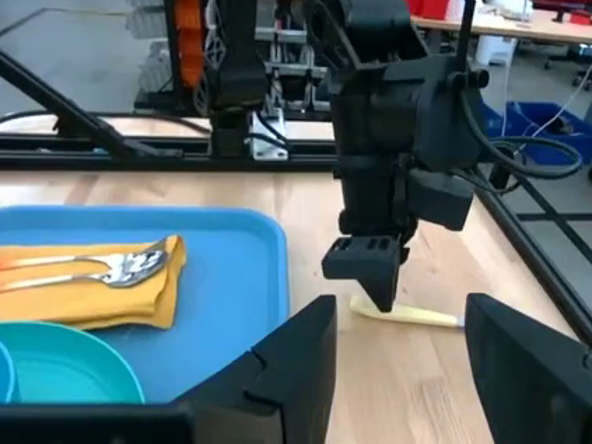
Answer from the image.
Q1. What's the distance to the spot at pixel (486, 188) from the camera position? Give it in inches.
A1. Roughly 24.3 inches.

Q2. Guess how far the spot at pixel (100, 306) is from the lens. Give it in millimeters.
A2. It's 412 millimeters away.

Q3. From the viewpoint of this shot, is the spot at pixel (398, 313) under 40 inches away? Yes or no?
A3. yes

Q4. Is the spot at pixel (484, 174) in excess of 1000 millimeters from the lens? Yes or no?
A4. no

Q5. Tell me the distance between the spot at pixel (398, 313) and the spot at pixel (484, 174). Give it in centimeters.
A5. Just about 36.1 centimeters.

